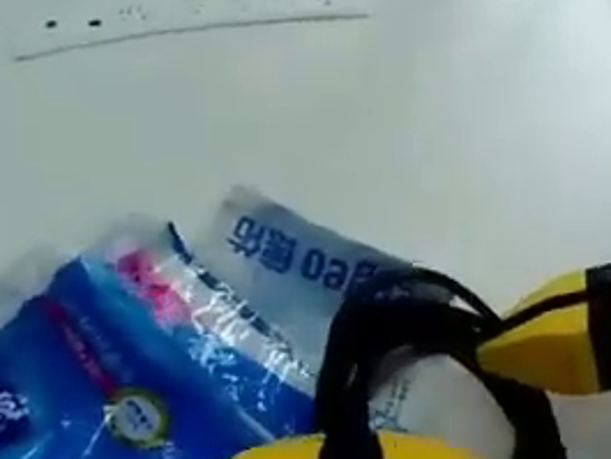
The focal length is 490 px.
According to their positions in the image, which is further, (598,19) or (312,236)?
(598,19)

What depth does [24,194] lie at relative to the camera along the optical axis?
20.1cm

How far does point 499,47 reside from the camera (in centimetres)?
42.9

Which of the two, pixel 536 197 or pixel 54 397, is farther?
pixel 536 197

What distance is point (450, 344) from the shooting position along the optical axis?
184mm

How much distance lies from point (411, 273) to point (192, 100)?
16.4 cm

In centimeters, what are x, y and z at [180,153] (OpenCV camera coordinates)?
(-6.4, -3.8, 24.0)

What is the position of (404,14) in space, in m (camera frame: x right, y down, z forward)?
(0.090, -0.202, 0.418)

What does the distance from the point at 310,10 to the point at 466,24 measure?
17.7cm

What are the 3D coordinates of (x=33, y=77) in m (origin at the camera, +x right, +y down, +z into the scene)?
(-0.168, -0.091, 0.253)

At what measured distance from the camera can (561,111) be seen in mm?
376

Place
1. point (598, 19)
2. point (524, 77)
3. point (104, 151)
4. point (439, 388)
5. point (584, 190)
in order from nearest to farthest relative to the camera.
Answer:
point (439, 388) → point (104, 151) → point (584, 190) → point (524, 77) → point (598, 19)

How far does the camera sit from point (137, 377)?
0.126m

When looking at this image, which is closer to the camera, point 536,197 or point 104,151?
point 104,151

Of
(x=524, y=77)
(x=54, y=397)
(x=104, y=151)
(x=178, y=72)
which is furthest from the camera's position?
(x=524, y=77)

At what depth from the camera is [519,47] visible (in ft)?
1.467

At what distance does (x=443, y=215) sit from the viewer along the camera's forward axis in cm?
25.4

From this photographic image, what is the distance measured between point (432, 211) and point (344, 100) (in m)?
0.097

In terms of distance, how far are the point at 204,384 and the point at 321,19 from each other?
32.5 centimetres

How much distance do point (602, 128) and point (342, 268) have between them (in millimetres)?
342

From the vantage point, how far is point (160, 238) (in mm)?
183

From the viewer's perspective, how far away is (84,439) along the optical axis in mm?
115

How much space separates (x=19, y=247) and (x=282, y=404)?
5.12 inches
